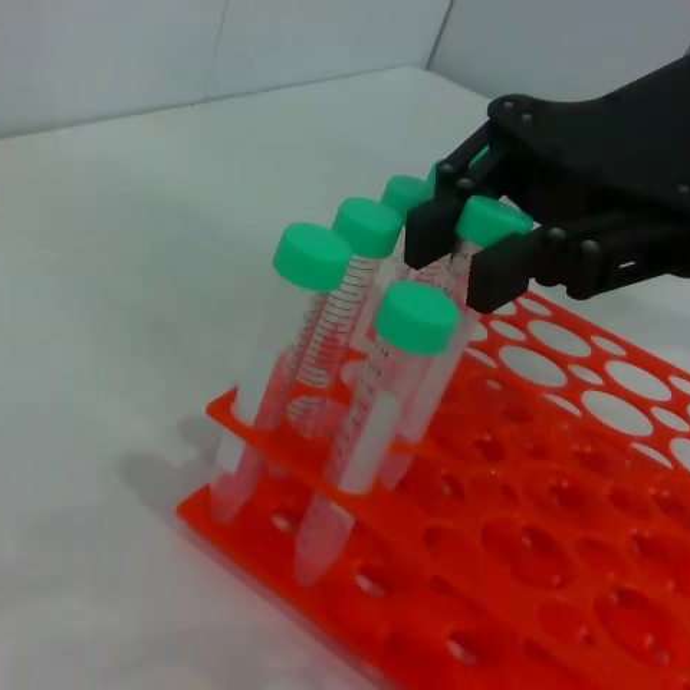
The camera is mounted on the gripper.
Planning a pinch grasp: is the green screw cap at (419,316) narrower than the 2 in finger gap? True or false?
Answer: True.
